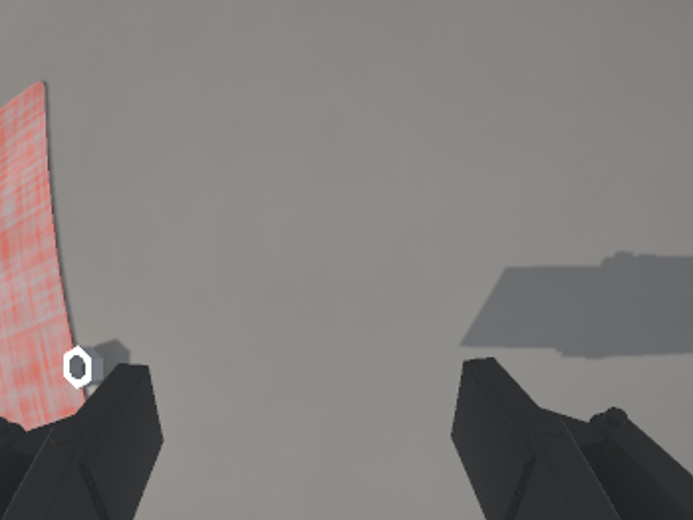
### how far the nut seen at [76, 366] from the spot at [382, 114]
Straight line: 17cm.

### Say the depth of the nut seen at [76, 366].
17cm.

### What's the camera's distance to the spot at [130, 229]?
That's 18cm.

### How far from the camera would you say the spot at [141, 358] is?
Somewhere near 17cm.

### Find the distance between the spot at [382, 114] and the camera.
Around 17cm.

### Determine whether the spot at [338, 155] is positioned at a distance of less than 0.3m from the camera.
Yes

